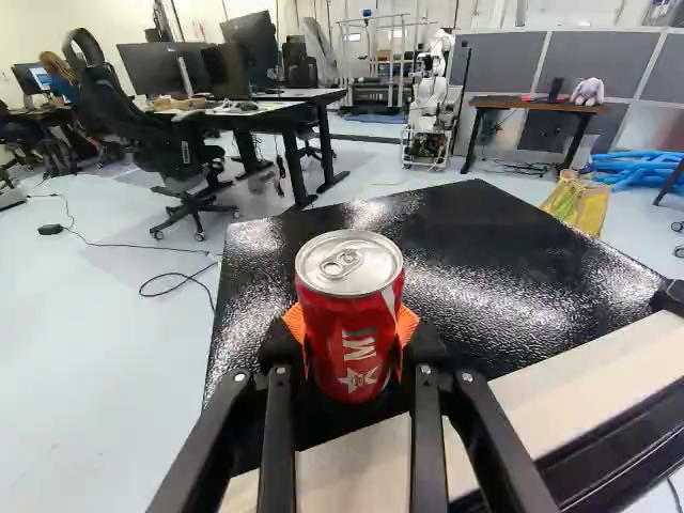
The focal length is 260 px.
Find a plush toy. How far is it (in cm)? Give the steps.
Position in the image: (588, 91)
Opposite edges: (586, 78), (586, 105)
Size in pixels = 105 - 78 = 27 px
True size: about 20.2 cm
Distance = focal length * true size / size in pixels = 260 * 20.2 / 27 = 194.5 cm
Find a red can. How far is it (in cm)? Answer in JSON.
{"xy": [352, 320], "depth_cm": 12.1}
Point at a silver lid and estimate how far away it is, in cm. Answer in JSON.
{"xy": [347, 263], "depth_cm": 12.9}
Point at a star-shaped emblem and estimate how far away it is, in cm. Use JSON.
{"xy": [358, 379], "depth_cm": 15.4}
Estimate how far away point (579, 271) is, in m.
0.280
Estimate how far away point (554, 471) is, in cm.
15.2
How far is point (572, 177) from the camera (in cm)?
183.5
